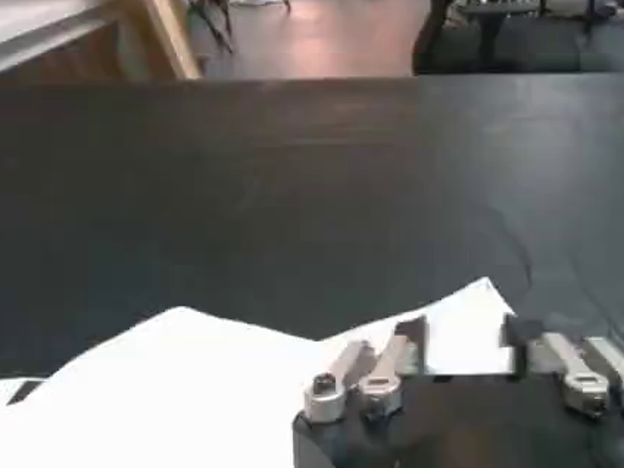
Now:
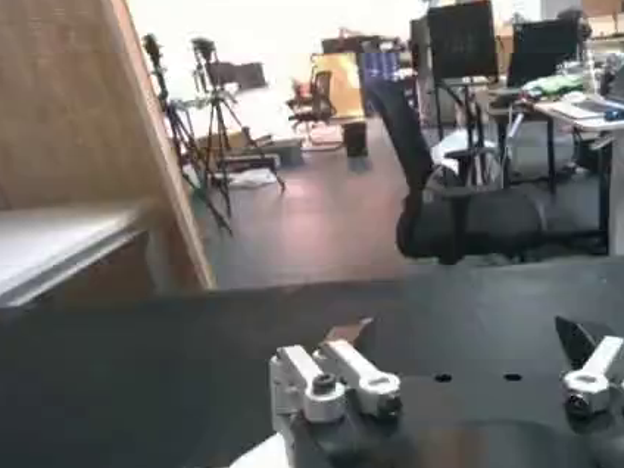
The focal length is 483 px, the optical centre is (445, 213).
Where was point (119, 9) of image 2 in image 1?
out of view
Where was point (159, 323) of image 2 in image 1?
[101, 112]
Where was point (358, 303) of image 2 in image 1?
[363, 104]
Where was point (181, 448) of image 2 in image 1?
[98, 268]
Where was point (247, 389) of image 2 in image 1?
[202, 198]
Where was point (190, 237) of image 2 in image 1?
[169, 35]
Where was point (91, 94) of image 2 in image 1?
out of view
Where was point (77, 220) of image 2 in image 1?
out of view
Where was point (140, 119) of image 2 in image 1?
out of view
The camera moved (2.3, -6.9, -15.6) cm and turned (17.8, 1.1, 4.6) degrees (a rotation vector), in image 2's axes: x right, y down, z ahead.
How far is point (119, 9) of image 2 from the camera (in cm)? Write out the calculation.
Same point in image 1: out of view, so can't triangulate
Estimated depth: about 108.8 cm
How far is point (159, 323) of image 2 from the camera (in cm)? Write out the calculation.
Same point in image 1: (101, 112)
Lens distortion: small
With the camera's turn undone = (101, 112) rotated by (-17.8, -1.1, -4.6) degrees = (88, 292)
Parallax in x = 88 - 159 = -71 px
Pixels from centre = 88 - 445 = -357 px
Depth = (focal length * move right - pixels from centre * move ahead) / parallax = (483 * 2.3 - (-357) * (-15.6)) / (-71) = (1110.9 - 5569.2) / (-71) = -4458.3 / (-71) = 62.8 cm
